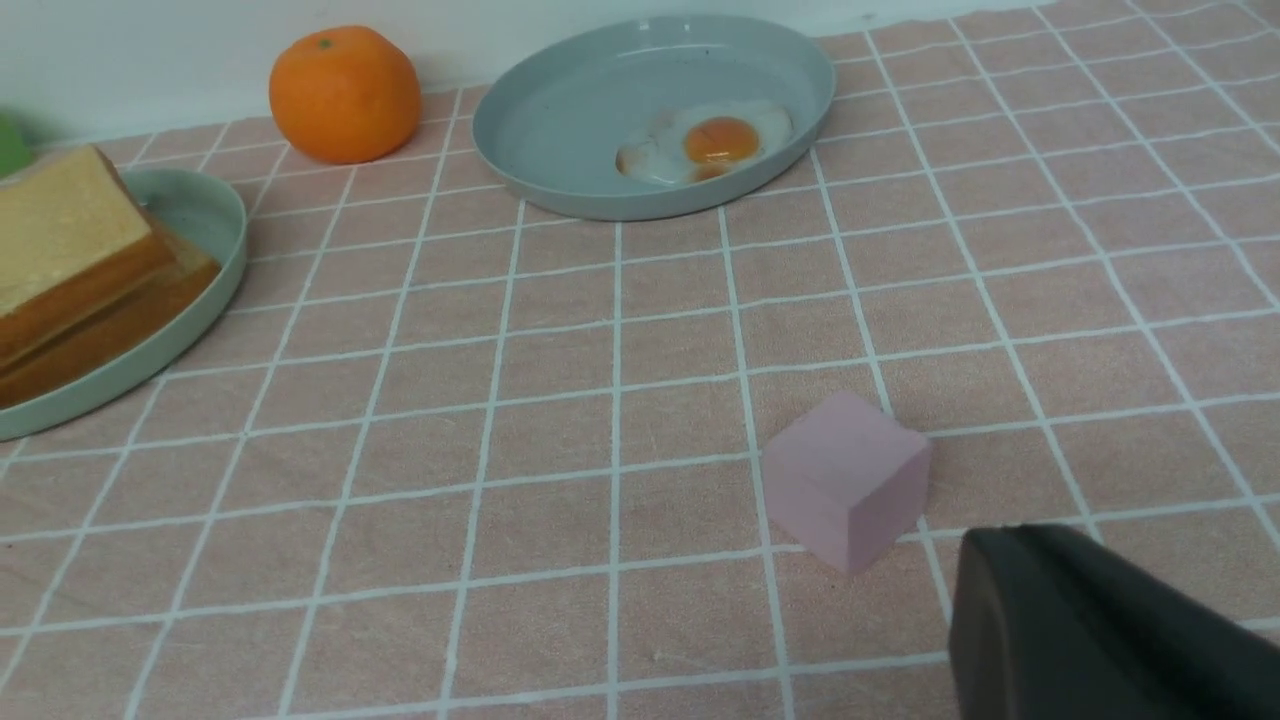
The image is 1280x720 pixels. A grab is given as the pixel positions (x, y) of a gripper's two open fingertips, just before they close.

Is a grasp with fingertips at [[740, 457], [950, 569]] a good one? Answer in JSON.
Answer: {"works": true}

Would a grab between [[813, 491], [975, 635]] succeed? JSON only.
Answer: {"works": false, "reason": "finger_hits_object"}

